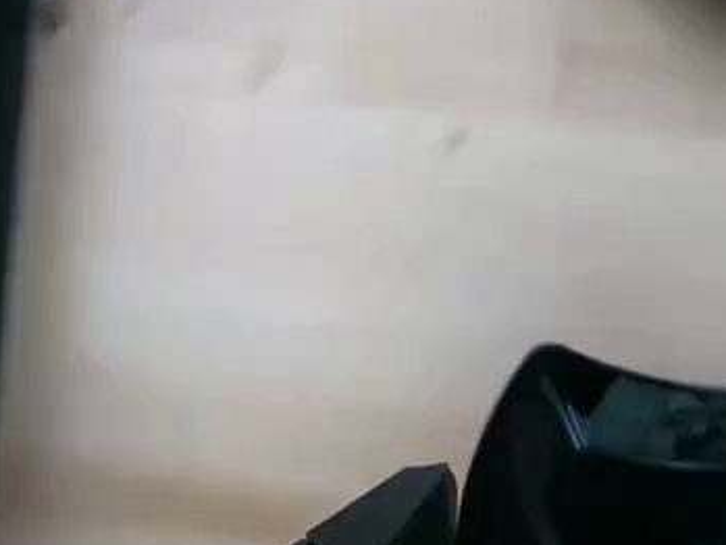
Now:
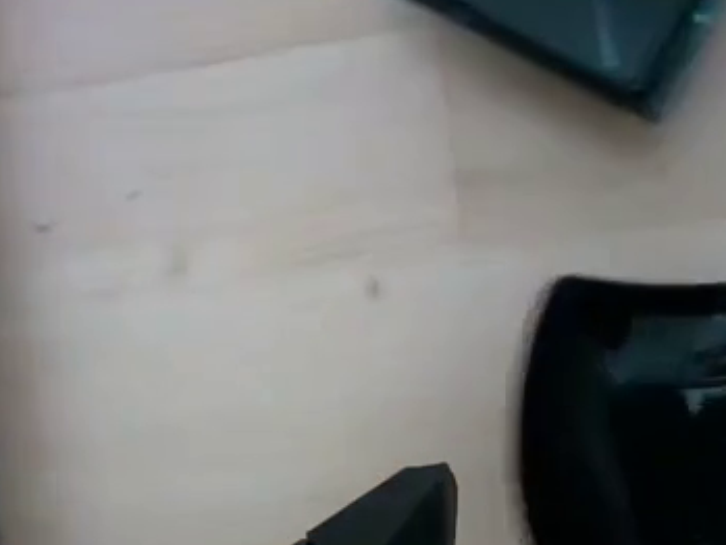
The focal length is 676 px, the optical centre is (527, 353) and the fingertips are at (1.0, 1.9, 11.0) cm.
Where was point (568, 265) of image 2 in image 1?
[649, 165]
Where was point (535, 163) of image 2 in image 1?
[645, 50]
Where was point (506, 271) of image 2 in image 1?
[587, 153]
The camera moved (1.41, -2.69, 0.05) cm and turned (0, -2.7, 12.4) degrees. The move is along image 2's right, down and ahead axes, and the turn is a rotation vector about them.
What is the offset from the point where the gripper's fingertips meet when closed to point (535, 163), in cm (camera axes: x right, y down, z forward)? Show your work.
Same point in image 1: (645, 50)
Lens distortion: small
With the camera's turn undone = (645, 50) rotated by (0, 2.7, -12.4) degrees = (609, 26)
Disparity in y = 26 - 163 = -137 px
Pixels from centre = 26 - 353 = -327 px
Depth = (focal length · move down - pixels from centre · move ahead) / disparity = (676 · (-2.69) - (-327) · 0.05) / (-137) = (-1818.44 - (-16.35)) / (-137) = -1802.09 / (-137) = 13.2 cm
Right of the camera = (x - centre x) · depth / focal length = (535 - 527) · 13.2 / 676 = 0.2 cm
Down from the camera = (y - centre y) · depth / focal length = (163 - 353) · 13.2 / 676 = -3.7 cm
Offset = (right, down, depth) - fingertips = (0.2, -3.7, 13.2) - (1.0, 1.9, 11.0) = (-0.8, -5.6, 2.2) cm
Would the fingertips close on that exact spot? no
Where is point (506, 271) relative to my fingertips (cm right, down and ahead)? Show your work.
Same point in image 1: (587, 153)
Lens distortion: small
With the camera's turn undone = (587, 153) rotated by (0, 2.7, -12.4) degrees = (574, 141)
Disparity in y = 141 - 271 = -130 px
Pixels from centre = 141 - 353 = -212 px
Depth = (focal length · move down - pixels from centre · move ahead) / disparity = (676 · (-2.69) - (-212) · 0.05) / (-130) = (-1818.44 - (-10.6)) / (-130) = -1807.84 / (-130) = 13.9 cm
Right of the camera = (x - centre x) · depth / focal length = (506 - 527) · 13.9 / 676 = -0.4 cm
Down from the camera = (y - centre y) · depth / focal length = (271 - 353) · 13.9 / 676 = -1.7 cm
Offset = (right, down, depth) - fingertips = (-0.4, -1.7, 13.9) - (1.0, 1.9, 11.0) = (-1.4, -3.6, 2.9) cm
Would the fingertips close on that exact spot? no
